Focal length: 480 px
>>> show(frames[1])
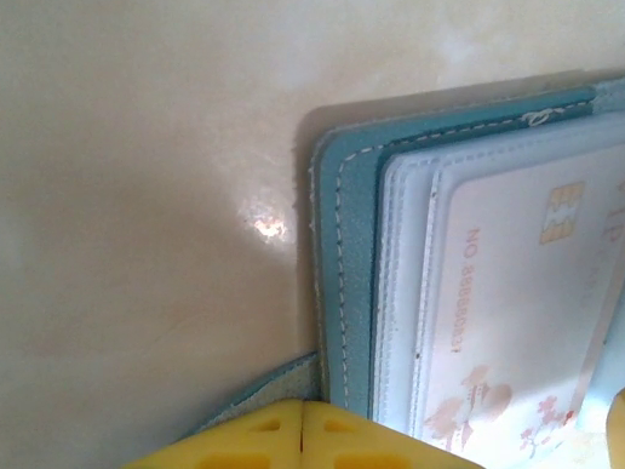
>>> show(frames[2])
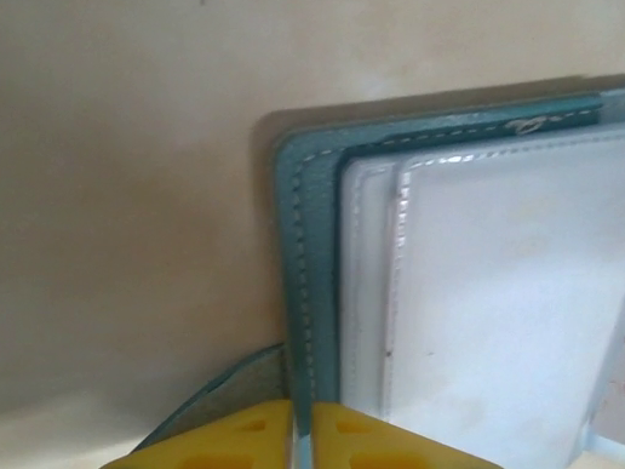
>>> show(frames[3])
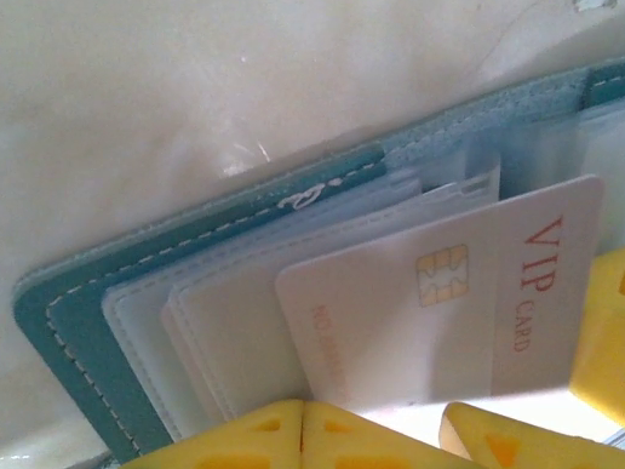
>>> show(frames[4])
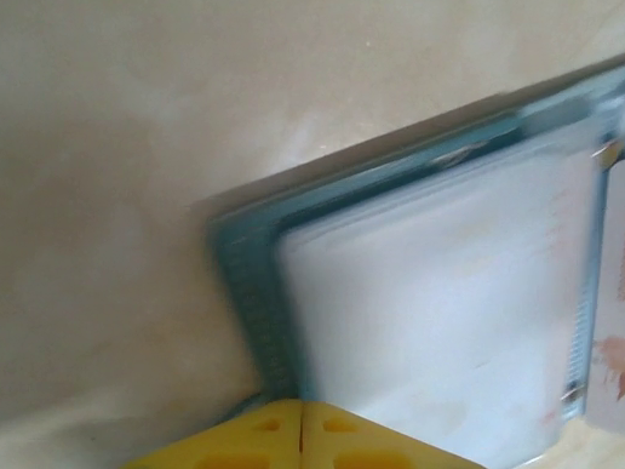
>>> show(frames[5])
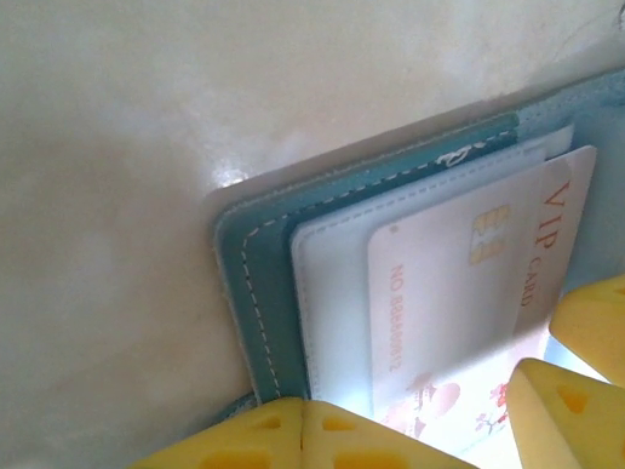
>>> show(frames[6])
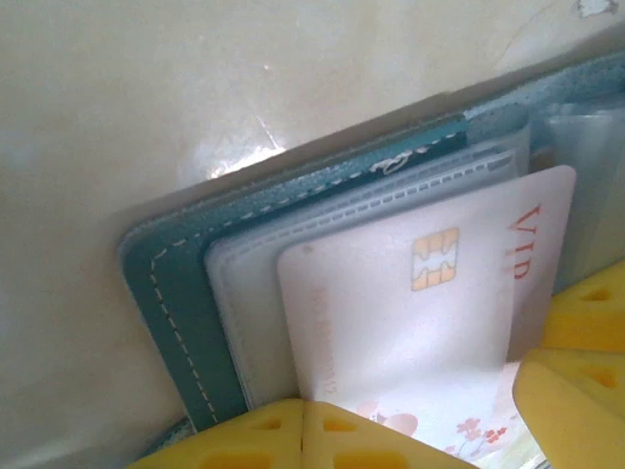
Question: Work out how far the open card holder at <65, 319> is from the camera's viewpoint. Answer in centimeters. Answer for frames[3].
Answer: 6.6 centimeters from the camera.

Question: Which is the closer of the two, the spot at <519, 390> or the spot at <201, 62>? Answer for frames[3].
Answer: Closer: the spot at <201, 62>

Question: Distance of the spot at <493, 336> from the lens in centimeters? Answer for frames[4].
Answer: Somewhere near 10.9 centimeters.

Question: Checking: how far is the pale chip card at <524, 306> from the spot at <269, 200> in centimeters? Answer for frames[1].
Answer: Looks like 6.0 centimeters.

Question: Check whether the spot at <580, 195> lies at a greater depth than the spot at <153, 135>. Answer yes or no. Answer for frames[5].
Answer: yes

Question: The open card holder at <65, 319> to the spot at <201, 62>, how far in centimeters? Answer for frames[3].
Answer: Straight line: 4.0 centimeters.

